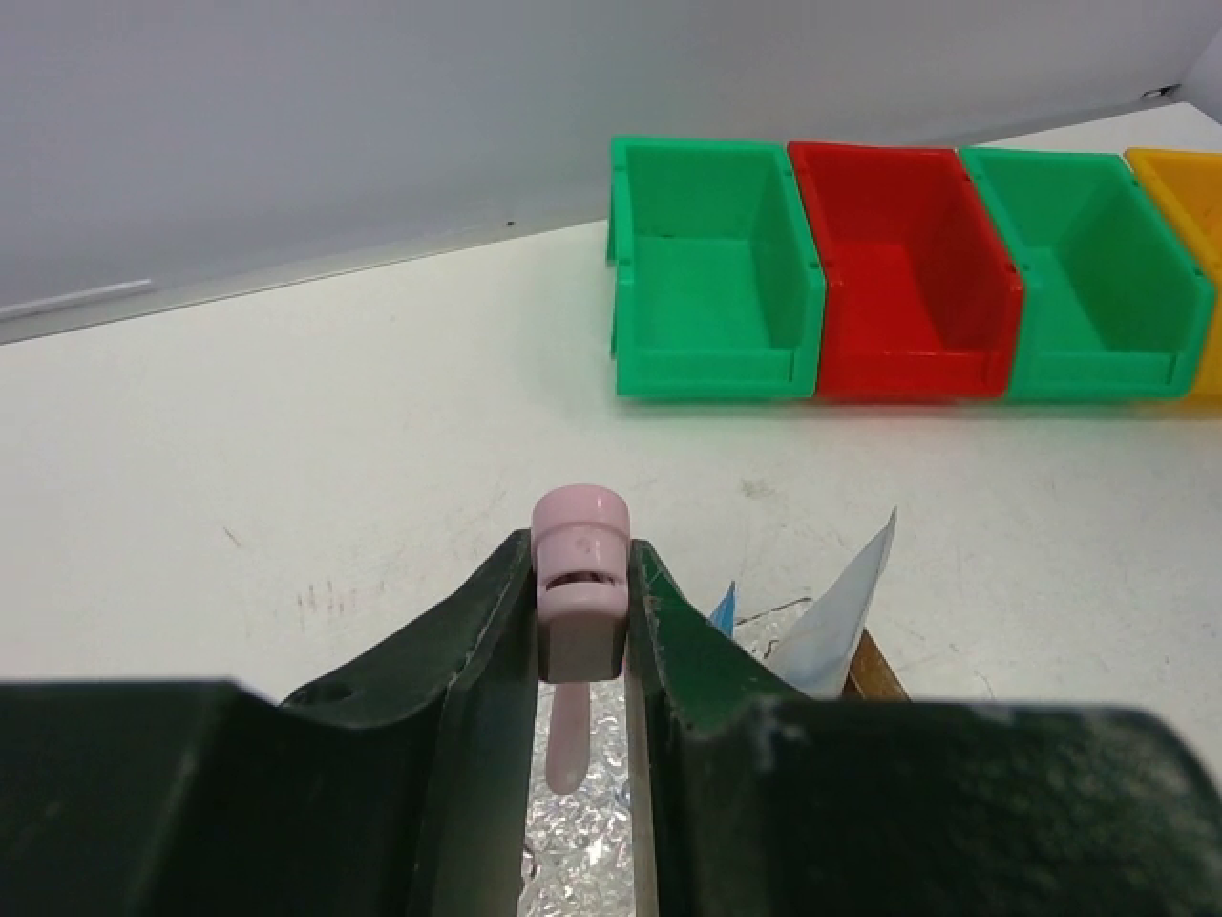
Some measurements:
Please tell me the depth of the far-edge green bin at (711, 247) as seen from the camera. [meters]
Around 0.56 m.
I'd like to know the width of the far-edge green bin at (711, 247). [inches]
Approximately 5 in.
